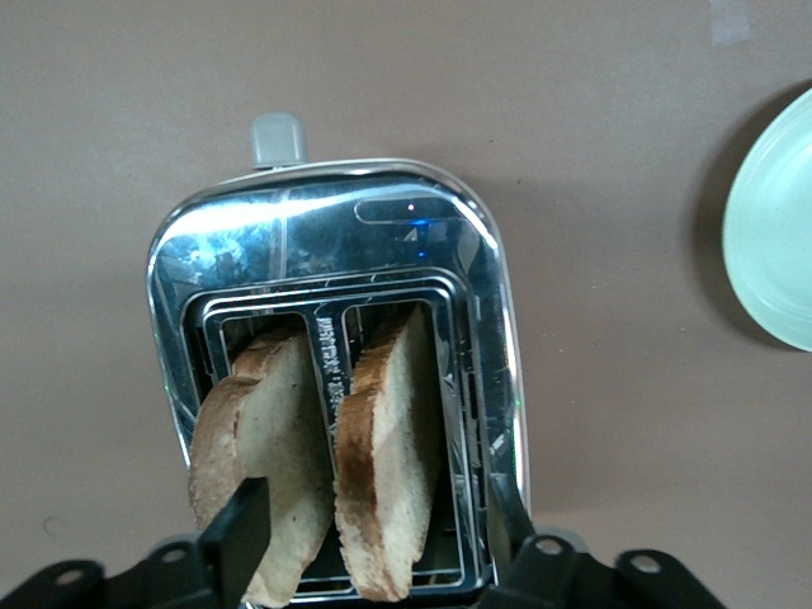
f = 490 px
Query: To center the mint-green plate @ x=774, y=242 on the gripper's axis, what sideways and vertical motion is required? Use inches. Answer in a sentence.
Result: In the gripper's own frame, pointing the fingers straight at the mint-green plate @ x=774, y=242 calls for a shift of 10.6 inches right and 3.7 inches up.
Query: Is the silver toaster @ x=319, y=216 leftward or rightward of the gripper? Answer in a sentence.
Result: To grasp the silver toaster @ x=319, y=216, the jaws have to slide left.
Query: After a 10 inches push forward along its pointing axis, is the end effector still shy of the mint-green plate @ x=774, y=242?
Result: No
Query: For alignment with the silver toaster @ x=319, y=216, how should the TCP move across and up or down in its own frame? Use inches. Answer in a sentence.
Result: To center the silver toaster @ x=319, y=216 on the tool axis, the gripper moves 1.0 inches left and 3.8 inches up.
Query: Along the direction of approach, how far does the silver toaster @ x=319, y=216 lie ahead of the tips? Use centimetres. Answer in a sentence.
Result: To be level with the silver toaster @ x=319, y=216, the gripper must still advance 3.1 centimetres.
